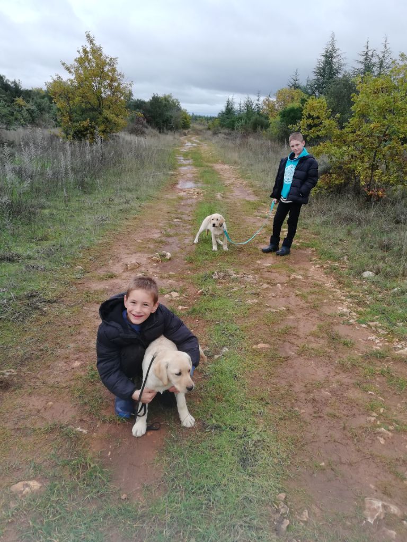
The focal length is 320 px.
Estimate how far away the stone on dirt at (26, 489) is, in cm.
200.6
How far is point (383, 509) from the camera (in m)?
1.92
